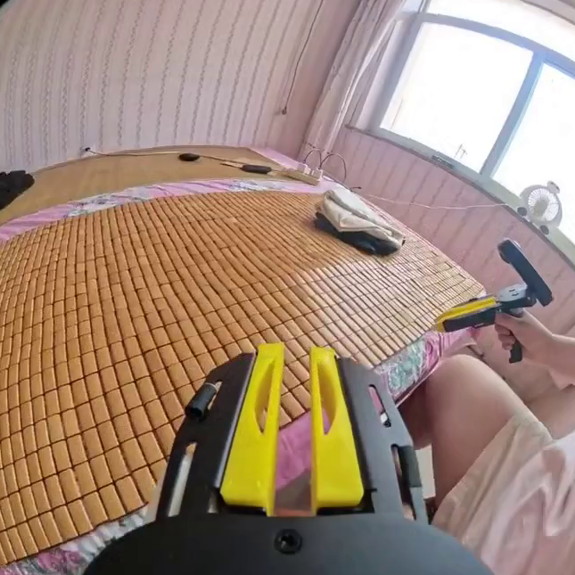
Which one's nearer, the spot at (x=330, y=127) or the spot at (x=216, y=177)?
The spot at (x=216, y=177) is the nearer one.
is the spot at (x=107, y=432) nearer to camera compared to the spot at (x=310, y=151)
yes
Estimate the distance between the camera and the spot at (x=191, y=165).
It's about 4.0 feet away.
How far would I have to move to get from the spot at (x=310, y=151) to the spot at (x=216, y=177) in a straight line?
Close to 4.1 feet.
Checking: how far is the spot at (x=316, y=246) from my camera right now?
2.4 feet.
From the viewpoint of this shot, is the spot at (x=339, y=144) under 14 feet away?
yes
